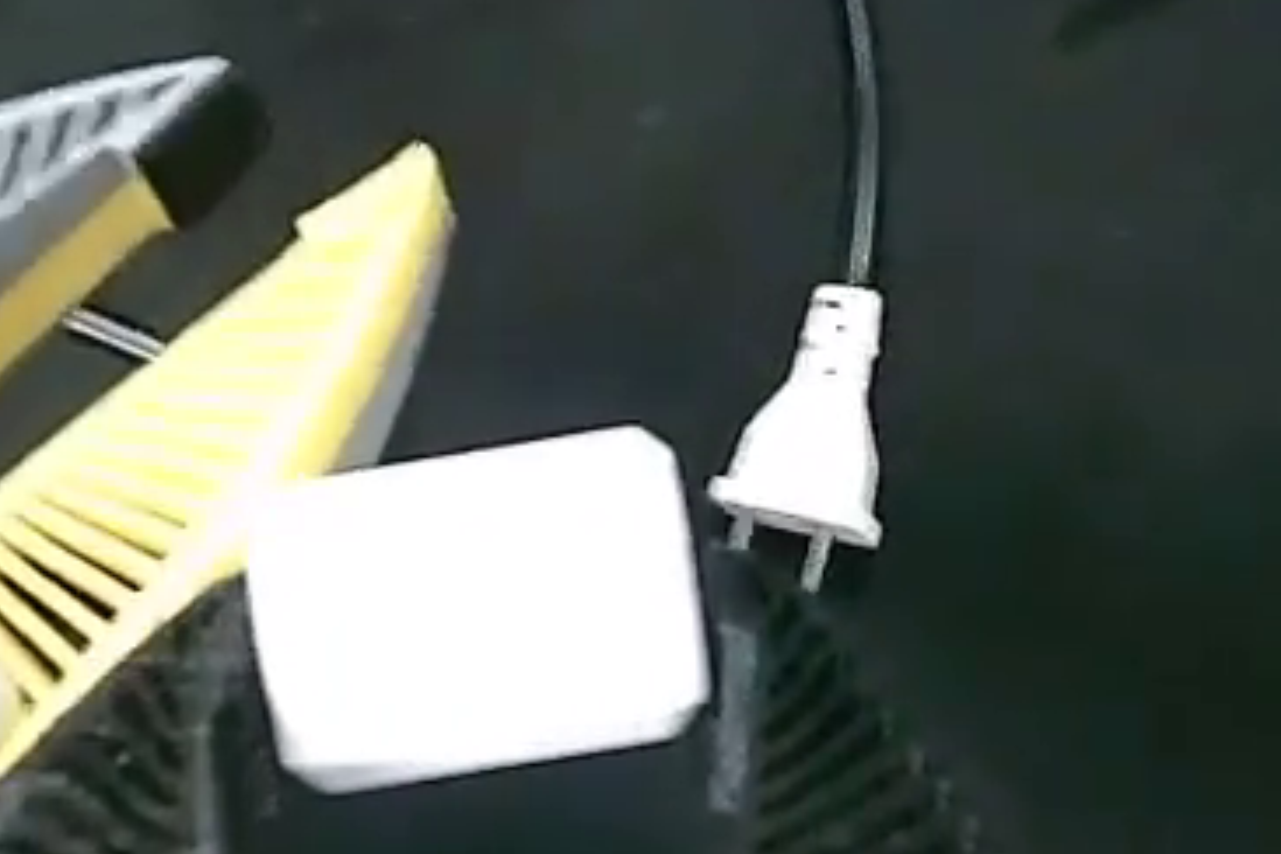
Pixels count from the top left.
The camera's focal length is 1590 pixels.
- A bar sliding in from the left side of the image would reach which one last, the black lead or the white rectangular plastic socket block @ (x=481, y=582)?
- the black lead
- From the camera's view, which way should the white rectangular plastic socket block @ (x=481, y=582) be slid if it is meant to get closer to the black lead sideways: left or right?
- right
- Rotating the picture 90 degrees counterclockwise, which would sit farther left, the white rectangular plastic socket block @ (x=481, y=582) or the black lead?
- the black lead
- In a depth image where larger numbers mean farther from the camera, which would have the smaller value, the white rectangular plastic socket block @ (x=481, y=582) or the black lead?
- the white rectangular plastic socket block
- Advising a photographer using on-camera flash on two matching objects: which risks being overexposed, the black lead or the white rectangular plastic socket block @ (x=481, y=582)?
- the white rectangular plastic socket block
